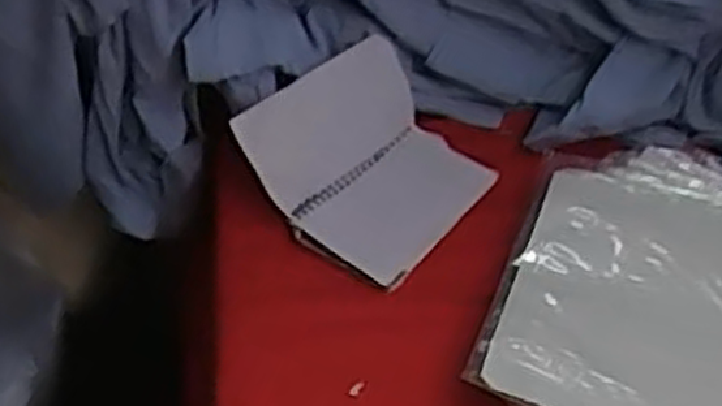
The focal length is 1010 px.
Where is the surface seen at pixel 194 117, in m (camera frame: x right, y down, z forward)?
(-0.121, -0.062, 0.734)

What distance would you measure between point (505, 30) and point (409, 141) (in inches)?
4.13

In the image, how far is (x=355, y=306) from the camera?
0.639 metres

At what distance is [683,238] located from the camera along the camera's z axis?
26.49 inches

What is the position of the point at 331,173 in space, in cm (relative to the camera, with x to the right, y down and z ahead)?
(-2.1, -2.0, 70.7)

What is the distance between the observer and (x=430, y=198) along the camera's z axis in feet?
2.334

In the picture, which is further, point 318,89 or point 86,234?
point 86,234

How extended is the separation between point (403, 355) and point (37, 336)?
46.5cm

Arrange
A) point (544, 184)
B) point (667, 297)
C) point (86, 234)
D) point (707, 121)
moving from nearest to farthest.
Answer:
point (667, 297)
point (544, 184)
point (707, 121)
point (86, 234)

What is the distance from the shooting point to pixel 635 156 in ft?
2.417

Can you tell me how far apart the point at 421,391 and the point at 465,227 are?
14.6 centimetres

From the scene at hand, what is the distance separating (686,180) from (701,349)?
0.519ft

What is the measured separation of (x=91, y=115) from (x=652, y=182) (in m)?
0.402

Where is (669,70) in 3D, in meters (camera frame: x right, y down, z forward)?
(0.224, -0.096, 0.768)

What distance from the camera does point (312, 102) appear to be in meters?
0.708

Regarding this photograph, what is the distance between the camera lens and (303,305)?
637mm

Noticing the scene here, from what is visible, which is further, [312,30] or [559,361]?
[312,30]

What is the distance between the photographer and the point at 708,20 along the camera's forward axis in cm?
74.2

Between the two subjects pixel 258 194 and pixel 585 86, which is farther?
pixel 585 86

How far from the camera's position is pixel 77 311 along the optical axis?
1.003m

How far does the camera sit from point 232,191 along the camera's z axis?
2.218 ft

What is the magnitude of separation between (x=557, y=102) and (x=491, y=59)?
0.210 feet

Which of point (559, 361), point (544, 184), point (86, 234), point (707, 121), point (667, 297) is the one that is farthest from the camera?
point (86, 234)
